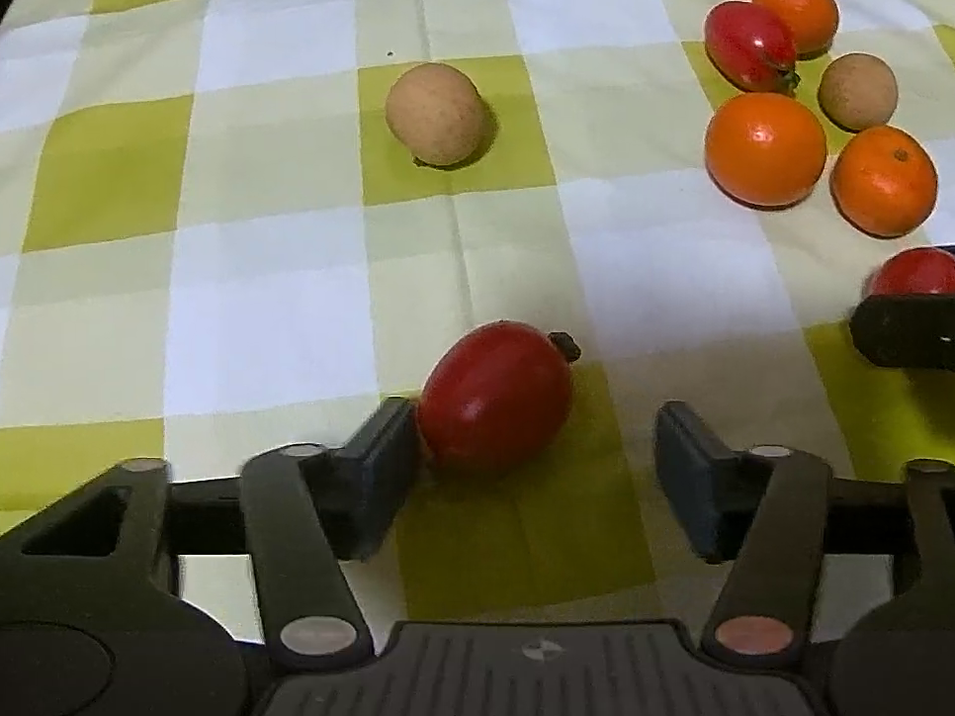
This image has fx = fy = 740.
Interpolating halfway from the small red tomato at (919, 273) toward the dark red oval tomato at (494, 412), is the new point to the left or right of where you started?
left
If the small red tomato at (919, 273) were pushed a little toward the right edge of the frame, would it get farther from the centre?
yes
